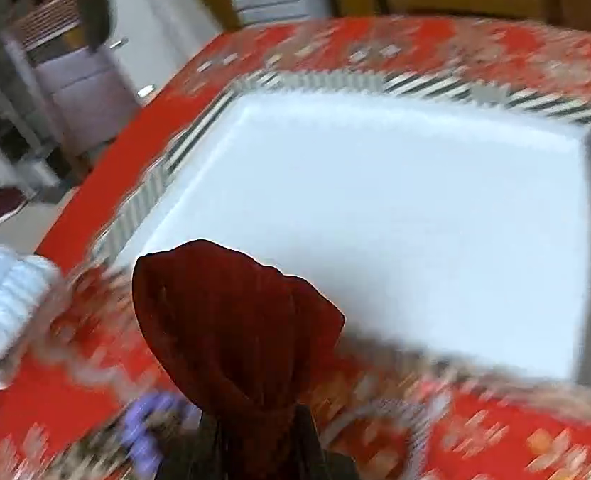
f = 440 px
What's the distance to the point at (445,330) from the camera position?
~220 mm

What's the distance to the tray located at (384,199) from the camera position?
~291 mm

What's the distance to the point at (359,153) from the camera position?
~328 mm

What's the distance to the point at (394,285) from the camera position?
~246 mm

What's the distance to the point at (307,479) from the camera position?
~81 mm

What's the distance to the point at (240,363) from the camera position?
~118 mm

